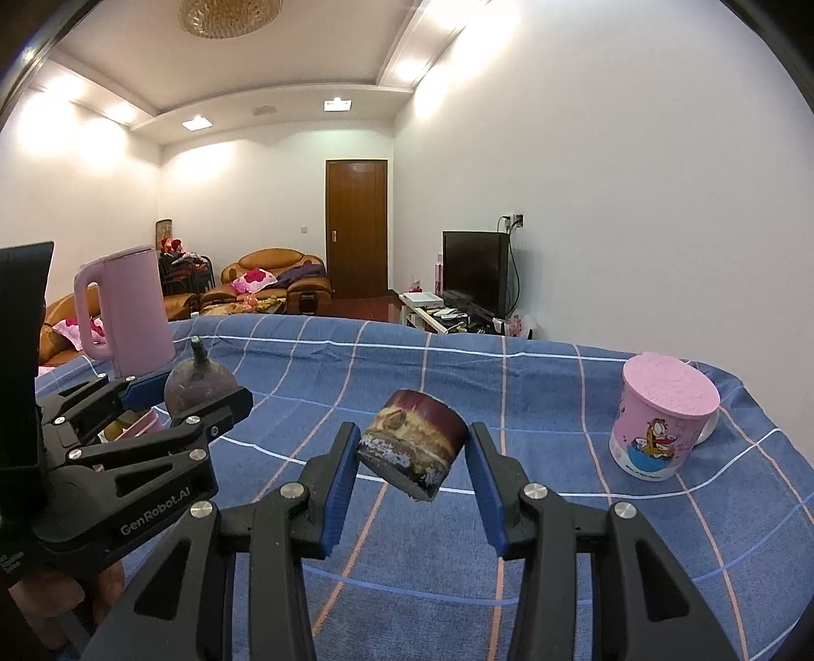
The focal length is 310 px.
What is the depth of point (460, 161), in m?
2.011
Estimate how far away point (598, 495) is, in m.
0.194
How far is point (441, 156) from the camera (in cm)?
231.3
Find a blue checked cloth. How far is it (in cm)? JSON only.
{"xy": [413, 581], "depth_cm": 14.2}
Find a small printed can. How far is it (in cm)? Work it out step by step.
Pixel: (413, 439)
Opposite edges: (374, 417), (451, 464)
Span in pixels = sqrt((451 - 374)^2 + (464 - 417)^2) = 90 px
Actual span ≈ 3.1 cm
Depth = focal length * actual span / span in pixels = 310 * 3.1 / 90 = 10.7 cm
